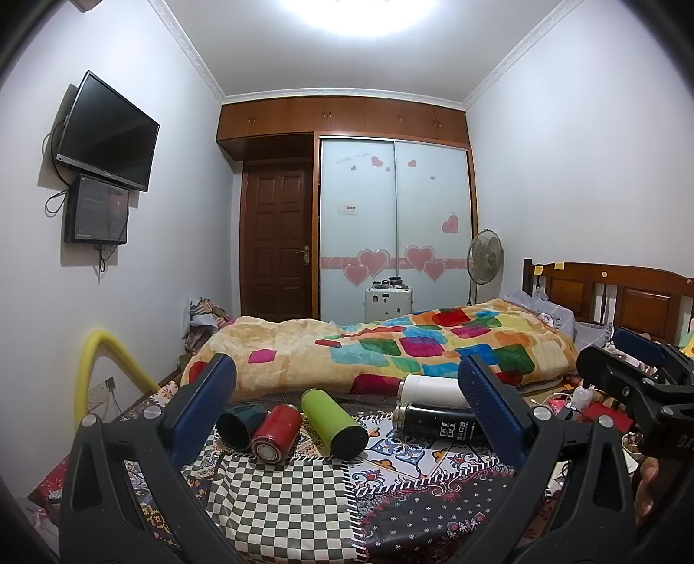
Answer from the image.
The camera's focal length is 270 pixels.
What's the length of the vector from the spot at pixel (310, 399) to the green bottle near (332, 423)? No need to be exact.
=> 0.1 m
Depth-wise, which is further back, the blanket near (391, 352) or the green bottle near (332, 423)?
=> the blanket
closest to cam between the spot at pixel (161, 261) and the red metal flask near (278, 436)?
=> the red metal flask near (278, 436)
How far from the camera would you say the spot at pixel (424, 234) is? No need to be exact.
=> 2.4 m
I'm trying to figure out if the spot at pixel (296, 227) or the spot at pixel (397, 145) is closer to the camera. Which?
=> the spot at pixel (397, 145)
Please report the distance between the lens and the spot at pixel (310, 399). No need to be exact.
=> 0.5 m
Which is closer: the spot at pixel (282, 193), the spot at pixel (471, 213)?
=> the spot at pixel (471, 213)
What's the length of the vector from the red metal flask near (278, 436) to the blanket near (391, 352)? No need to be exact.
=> 0.6 m
